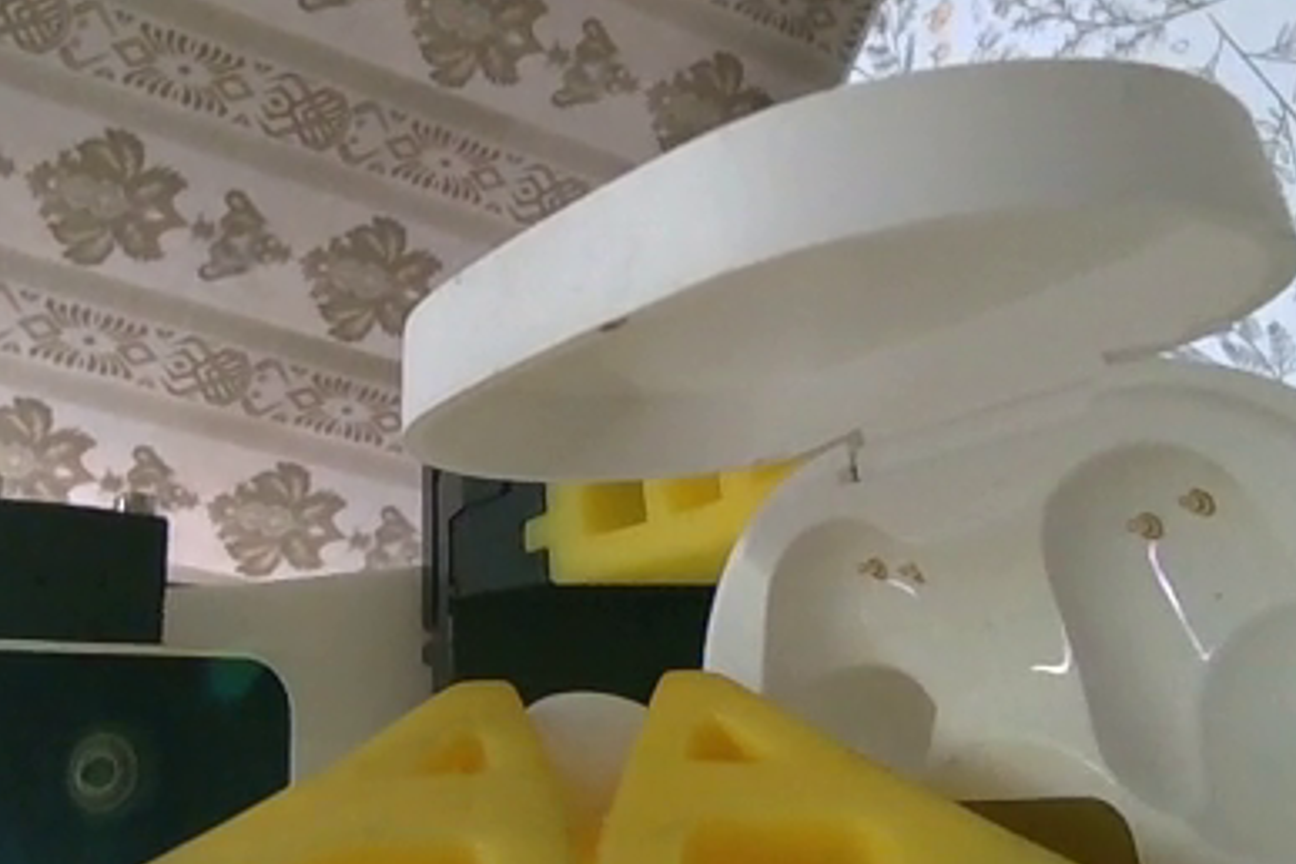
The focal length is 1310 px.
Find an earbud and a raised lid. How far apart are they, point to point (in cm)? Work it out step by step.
Earbud: pixel (587, 721), depth: about 8.5 cm
Raised lid: pixel (858, 269), depth: about 6.7 cm
Gap in the image plane: about 3.2 cm
Depth gap = 8.5 - 6.7 = 1.8 cm
Distance = sqrt(gap in the image plane^2 + depth gap^2) = sqrt(3.2^2 + 1.8^2) = 3.7 cm
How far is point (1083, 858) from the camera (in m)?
0.076
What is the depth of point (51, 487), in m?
0.653
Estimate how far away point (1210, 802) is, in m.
0.073
